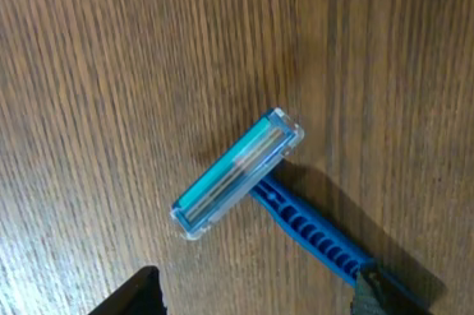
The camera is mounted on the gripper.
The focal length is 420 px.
the blue razor at (239,176) depth: 11 centimetres
Wrist-cam up/down from the tool axis toward the blue razor at (239,176): up
